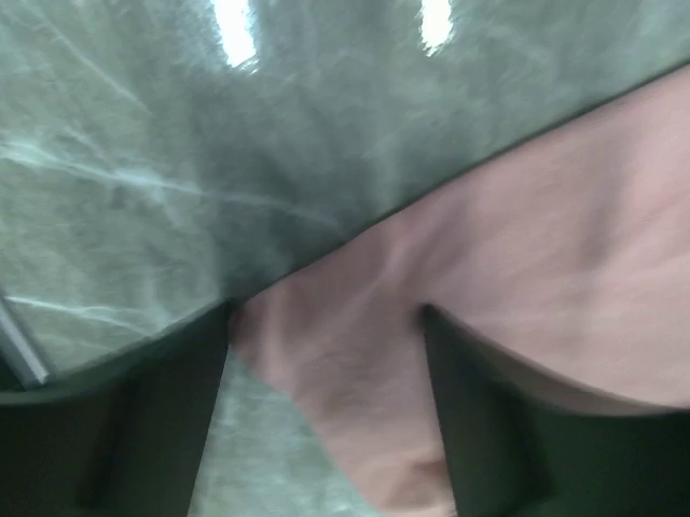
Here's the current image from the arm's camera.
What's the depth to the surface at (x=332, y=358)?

16.1 centimetres

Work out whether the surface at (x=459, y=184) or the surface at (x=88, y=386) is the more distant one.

the surface at (x=459, y=184)

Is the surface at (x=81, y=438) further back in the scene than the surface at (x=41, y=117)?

no

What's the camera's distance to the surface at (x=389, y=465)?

19.8 centimetres

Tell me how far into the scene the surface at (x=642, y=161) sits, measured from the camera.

12.0 centimetres

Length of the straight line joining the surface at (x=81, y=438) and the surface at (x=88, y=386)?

1.4 centimetres

